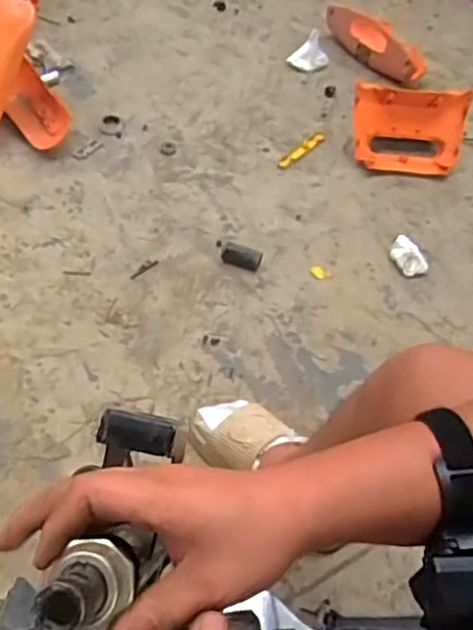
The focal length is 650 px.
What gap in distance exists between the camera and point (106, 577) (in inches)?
12.52

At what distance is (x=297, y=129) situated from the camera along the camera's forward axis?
57.52 inches

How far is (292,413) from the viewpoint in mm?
1042

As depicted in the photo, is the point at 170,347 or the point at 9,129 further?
the point at 9,129

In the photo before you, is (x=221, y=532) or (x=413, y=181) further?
(x=413, y=181)

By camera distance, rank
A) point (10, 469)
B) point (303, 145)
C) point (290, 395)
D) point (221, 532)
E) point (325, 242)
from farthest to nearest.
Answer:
point (303, 145), point (325, 242), point (290, 395), point (10, 469), point (221, 532)

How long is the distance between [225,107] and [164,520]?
4.258 ft

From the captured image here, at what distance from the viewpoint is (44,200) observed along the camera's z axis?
4.209 feet

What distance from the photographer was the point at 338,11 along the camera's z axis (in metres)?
1.61

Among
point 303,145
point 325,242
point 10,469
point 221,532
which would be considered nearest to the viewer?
point 221,532

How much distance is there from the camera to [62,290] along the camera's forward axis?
116.5cm

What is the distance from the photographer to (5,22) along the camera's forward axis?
50.76 inches

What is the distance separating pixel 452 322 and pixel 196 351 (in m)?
0.45

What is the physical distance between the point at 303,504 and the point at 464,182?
120.8 centimetres

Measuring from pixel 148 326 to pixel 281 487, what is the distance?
0.80 metres

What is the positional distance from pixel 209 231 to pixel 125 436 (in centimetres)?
91.8

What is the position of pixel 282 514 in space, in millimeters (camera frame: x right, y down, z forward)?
(24, 105, 343)

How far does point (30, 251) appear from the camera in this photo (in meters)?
1.21

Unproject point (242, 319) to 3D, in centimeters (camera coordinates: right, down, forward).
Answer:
(1.0, 0.8, 114.4)

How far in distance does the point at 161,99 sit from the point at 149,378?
0.72 m

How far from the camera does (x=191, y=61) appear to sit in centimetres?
158.6

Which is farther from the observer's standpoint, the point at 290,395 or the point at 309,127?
the point at 309,127

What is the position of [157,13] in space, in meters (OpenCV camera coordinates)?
(-0.204, -0.777, 1.690)
